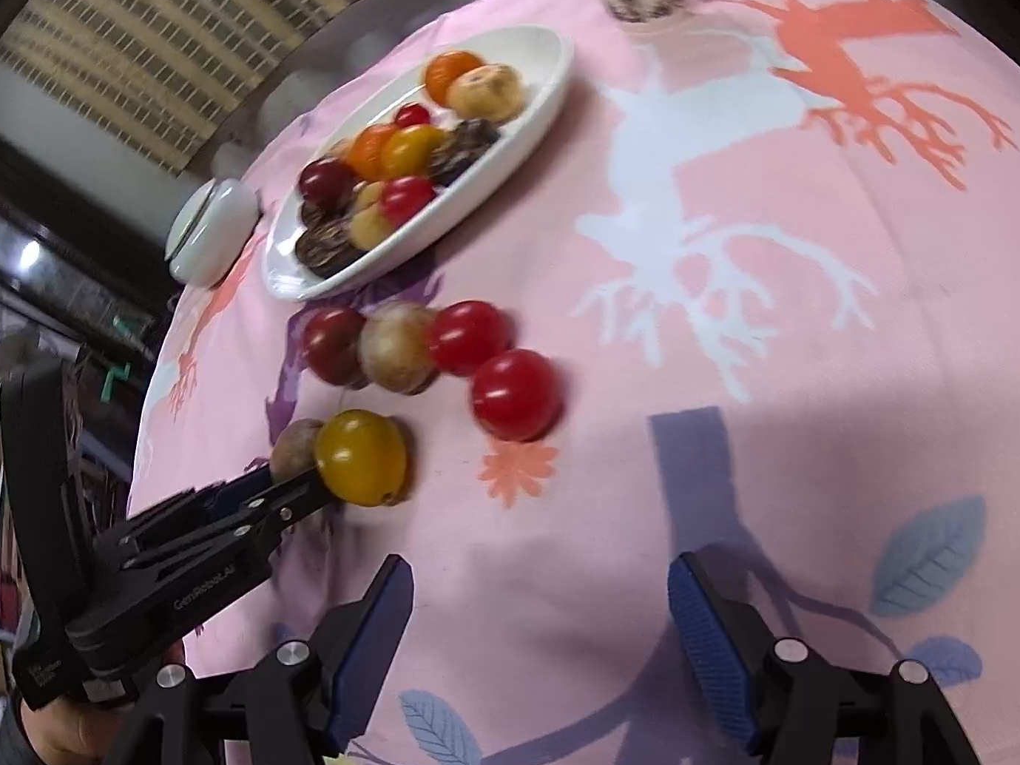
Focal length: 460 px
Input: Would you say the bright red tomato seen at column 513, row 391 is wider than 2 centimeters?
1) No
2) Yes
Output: 2
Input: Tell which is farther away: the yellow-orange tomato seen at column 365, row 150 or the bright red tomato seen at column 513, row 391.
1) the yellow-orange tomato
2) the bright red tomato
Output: 1
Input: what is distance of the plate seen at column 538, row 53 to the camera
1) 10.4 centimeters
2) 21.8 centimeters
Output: 2
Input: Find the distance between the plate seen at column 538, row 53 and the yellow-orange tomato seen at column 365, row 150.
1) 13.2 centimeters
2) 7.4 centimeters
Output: 1
